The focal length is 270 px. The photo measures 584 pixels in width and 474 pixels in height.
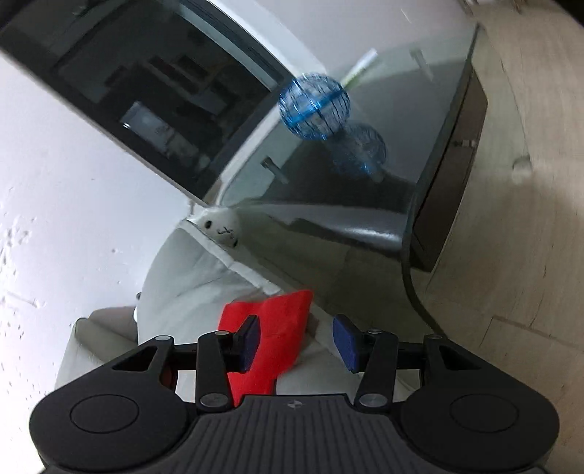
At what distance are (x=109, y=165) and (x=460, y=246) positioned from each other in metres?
0.923

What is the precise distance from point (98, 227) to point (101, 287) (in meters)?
0.129

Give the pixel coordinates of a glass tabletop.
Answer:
(365, 175)

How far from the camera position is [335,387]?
0.579 feet

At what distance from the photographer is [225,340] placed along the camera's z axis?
0.308ft

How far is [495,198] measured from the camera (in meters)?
0.687

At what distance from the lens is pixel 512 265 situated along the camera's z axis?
1.850ft

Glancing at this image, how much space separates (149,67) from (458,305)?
1002 mm

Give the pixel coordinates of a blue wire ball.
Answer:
(315,106)

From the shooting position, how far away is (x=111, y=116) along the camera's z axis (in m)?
0.451

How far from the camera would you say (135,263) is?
510 mm

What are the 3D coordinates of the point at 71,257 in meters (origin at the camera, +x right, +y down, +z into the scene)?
(-0.473, 0.001, 0.427)

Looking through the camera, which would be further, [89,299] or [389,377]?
[89,299]

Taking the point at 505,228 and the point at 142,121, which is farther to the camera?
the point at 505,228

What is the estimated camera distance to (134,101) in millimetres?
477

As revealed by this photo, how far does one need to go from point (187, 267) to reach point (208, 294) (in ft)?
0.267

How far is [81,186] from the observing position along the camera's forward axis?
1.352 feet

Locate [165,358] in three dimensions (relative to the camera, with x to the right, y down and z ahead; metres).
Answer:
(-0.040, 0.031, 0.073)

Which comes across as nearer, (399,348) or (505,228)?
(399,348)
